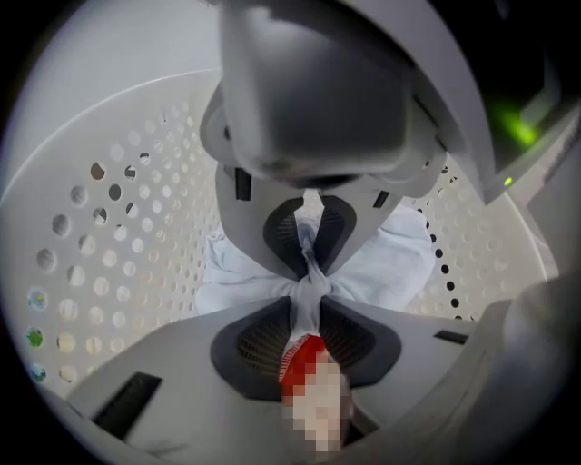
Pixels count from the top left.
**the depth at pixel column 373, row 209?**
~91 millimetres.

